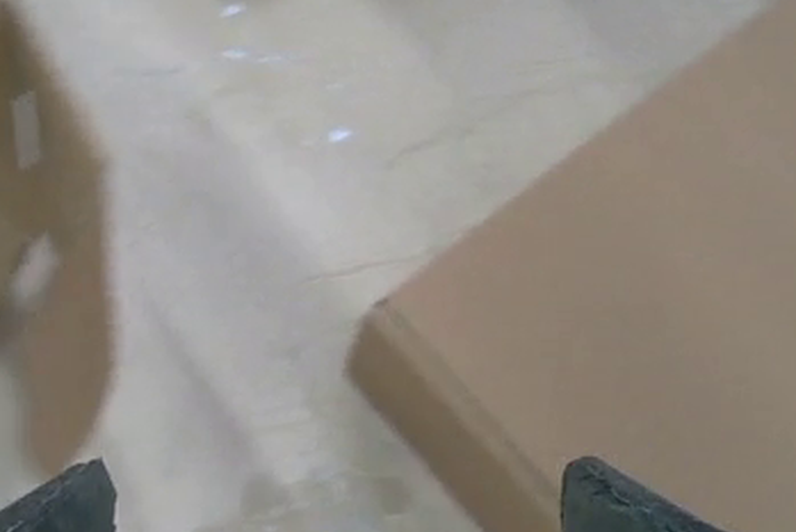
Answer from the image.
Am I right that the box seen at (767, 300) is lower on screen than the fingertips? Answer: no
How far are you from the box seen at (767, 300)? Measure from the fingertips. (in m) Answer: 0.201
